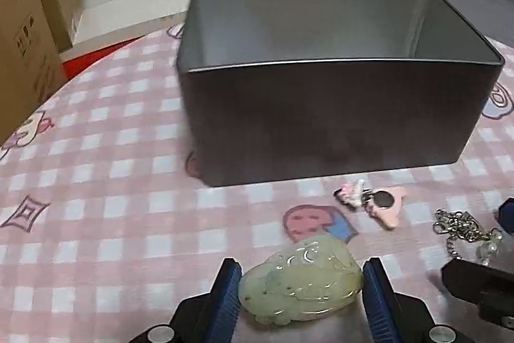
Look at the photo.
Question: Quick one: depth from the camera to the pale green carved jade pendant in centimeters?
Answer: 11.4 cm.

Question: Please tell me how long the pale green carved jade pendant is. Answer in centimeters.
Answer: 4.2 cm.

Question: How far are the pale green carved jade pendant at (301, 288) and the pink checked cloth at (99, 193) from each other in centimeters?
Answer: 11.6 cm.

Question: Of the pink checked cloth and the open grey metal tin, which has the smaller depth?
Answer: The open grey metal tin.

